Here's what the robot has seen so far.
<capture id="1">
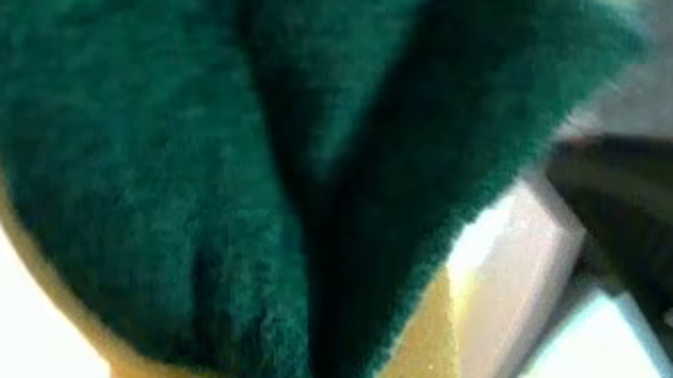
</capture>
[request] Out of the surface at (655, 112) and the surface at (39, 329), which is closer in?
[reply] The surface at (39, 329)
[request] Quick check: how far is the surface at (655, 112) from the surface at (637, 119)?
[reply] About 14 mm
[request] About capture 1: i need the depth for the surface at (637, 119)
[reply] About 305 mm
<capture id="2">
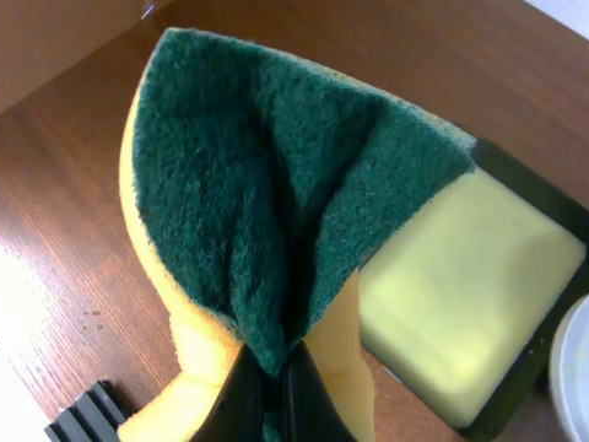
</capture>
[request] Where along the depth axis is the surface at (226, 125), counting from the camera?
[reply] About 85 mm
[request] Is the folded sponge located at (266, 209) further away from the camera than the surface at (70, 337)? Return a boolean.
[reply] False
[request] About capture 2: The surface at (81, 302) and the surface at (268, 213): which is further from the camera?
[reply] The surface at (81, 302)
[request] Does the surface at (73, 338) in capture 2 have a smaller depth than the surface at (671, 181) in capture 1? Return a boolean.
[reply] False
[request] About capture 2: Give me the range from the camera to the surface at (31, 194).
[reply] About 449 mm
